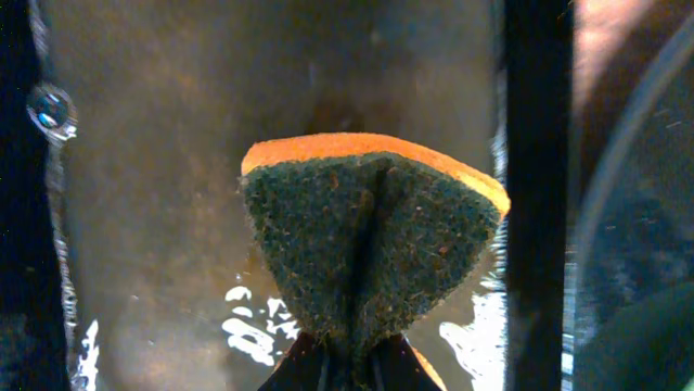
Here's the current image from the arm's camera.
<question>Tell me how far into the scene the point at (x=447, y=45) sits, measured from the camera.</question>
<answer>13.7 centimetres, roughly.</answer>
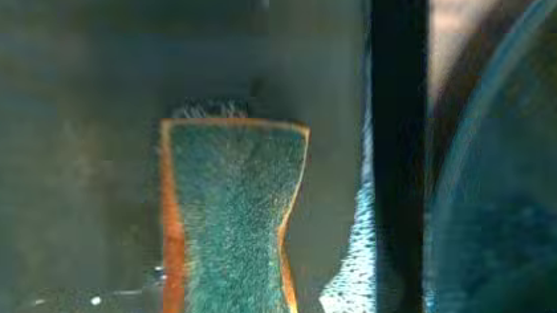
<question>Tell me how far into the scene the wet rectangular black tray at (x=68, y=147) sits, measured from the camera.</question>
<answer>16.5 centimetres, roughly.</answer>
